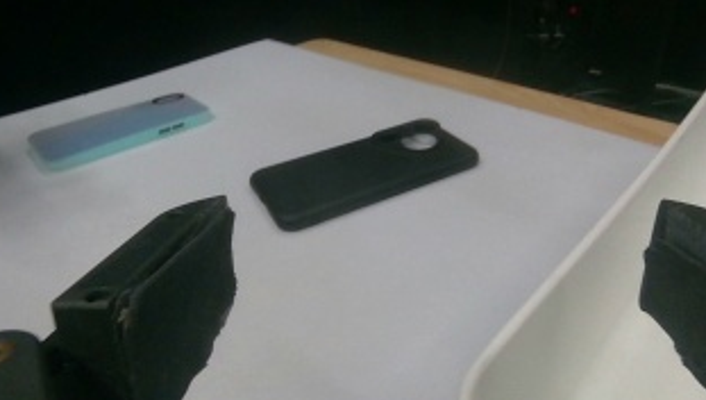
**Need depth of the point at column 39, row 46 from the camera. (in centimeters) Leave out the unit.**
96

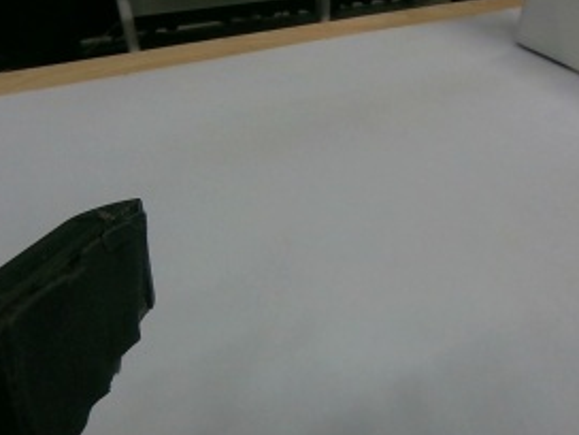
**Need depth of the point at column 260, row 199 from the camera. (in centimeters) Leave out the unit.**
28

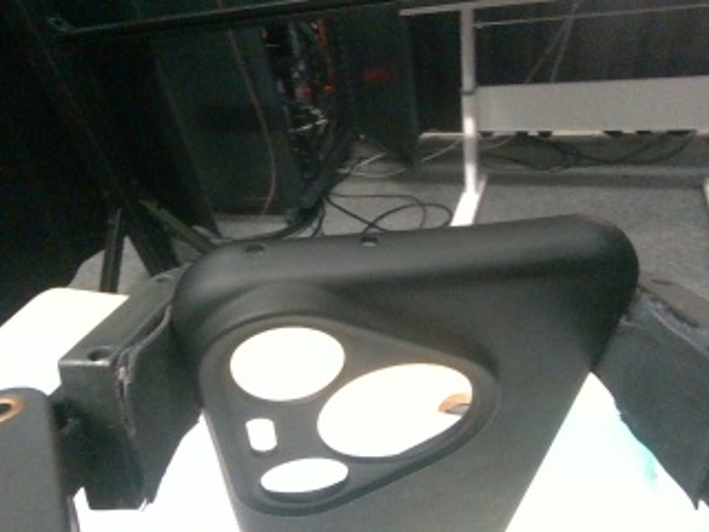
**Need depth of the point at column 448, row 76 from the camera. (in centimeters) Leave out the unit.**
188

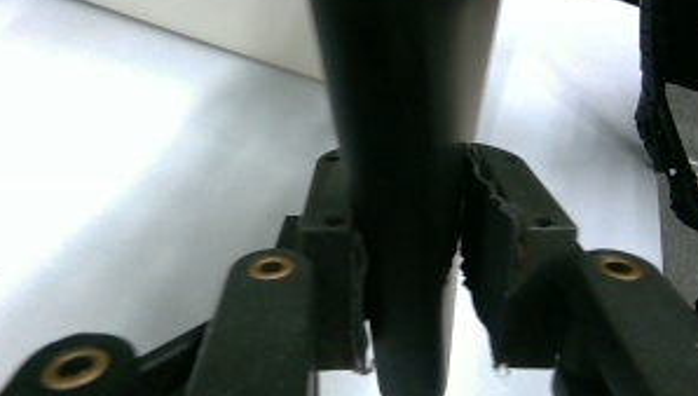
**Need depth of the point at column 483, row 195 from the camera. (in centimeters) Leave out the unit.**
9

